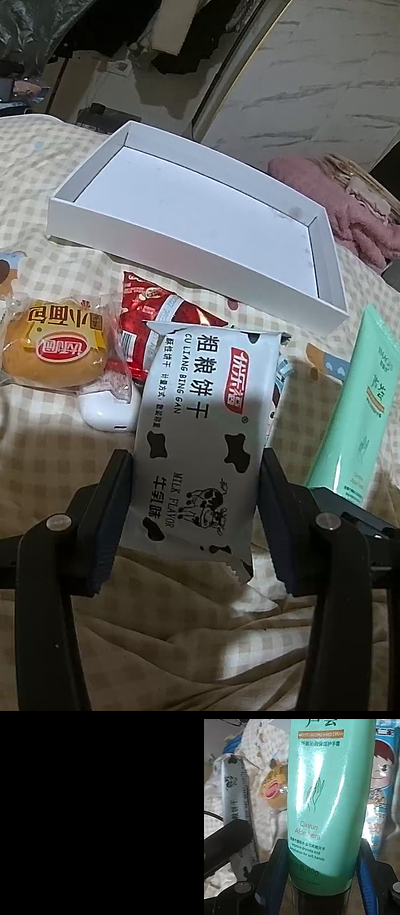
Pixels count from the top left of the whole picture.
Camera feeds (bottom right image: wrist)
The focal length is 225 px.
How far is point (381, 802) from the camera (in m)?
0.17
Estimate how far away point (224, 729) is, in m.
1.63
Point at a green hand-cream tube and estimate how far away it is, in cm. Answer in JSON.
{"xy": [331, 757], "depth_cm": 9.2}
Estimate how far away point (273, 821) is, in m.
0.30
